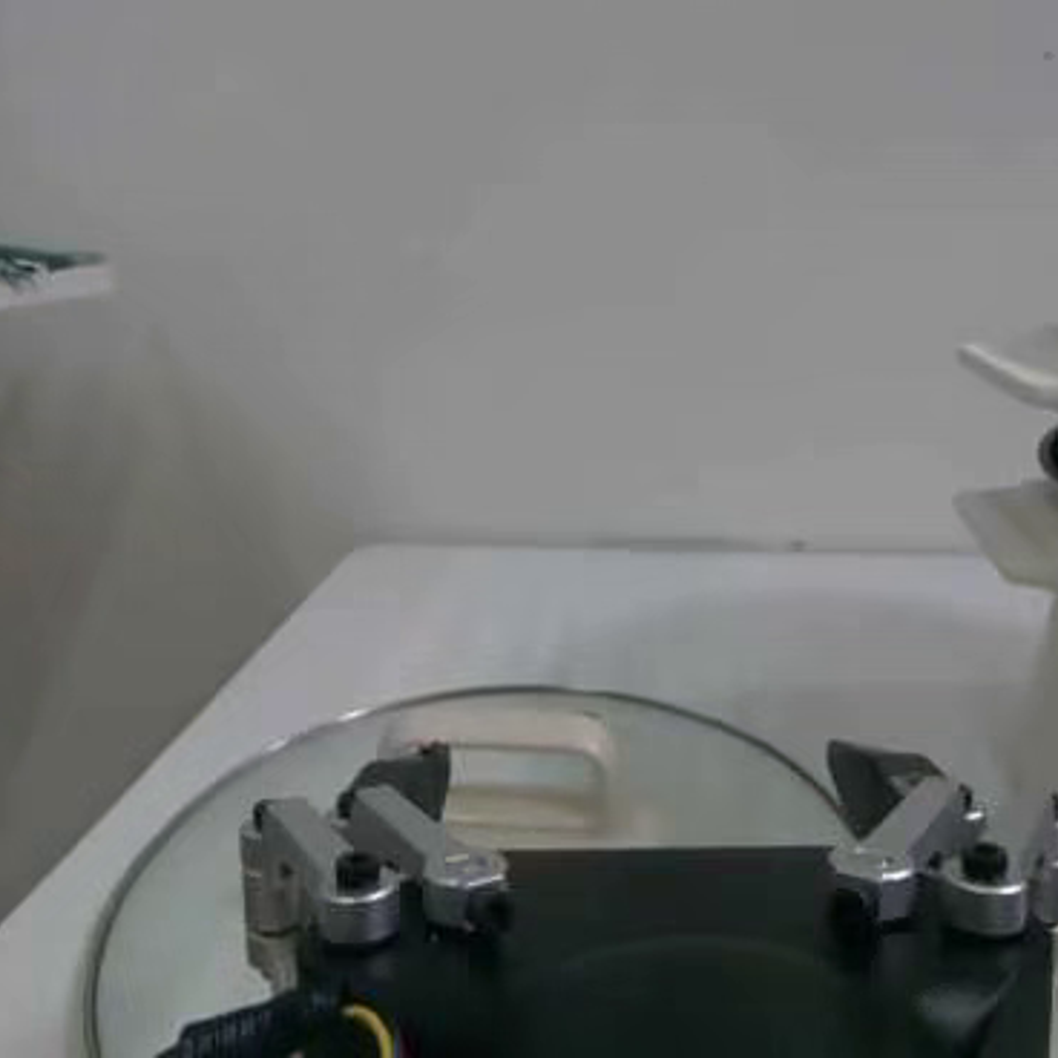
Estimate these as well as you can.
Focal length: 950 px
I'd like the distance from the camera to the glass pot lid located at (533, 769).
Roughly 34.7 centimeters.

